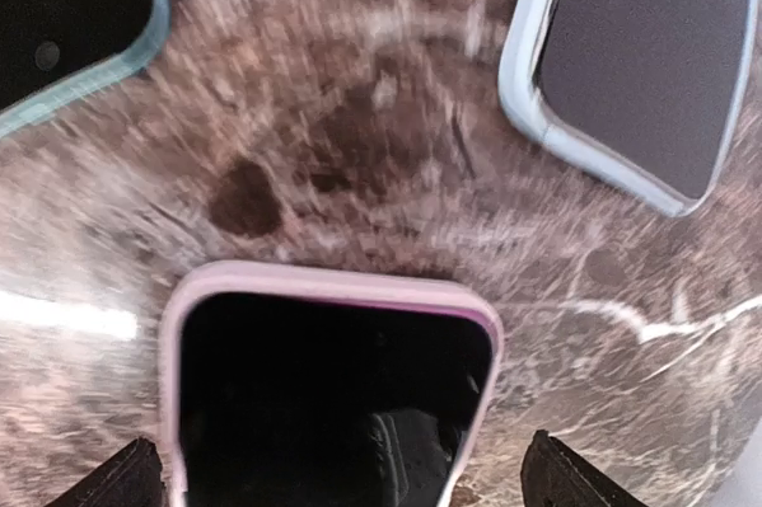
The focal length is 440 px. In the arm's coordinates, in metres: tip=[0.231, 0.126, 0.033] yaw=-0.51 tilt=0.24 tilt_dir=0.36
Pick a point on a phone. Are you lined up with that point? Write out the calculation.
Phone: at (625, 66)
Where the gripper would land: (342, 458)
Gap right in the picture ≈ 0.068 m
Gap up in the picture ≈ 0.094 m
Picture right, in the arm's axes = (cos(yaw), sin(yaw)) = (cos(-0.51), sin(-0.51)) = (0.873, -0.488)
Picture up, in the arm's axes = (-sin(yaw), cos(yaw)) = (0.488, 0.873)
Move = gap right × picture right + gap up × picture up = 0.068 × (0.873, -0.488) + 0.094 × (0.488, 0.873) = (0.105, 0.049) m
Goal = tip + move = (0.231, 0.126) + (0.105, 0.049) = (0.336, 0.175) m
Distance to move = √(0.105² + 0.049²) = 0.116 m
Lined up (within 0.02 m)? 0.116 ≥ 0.02, so no
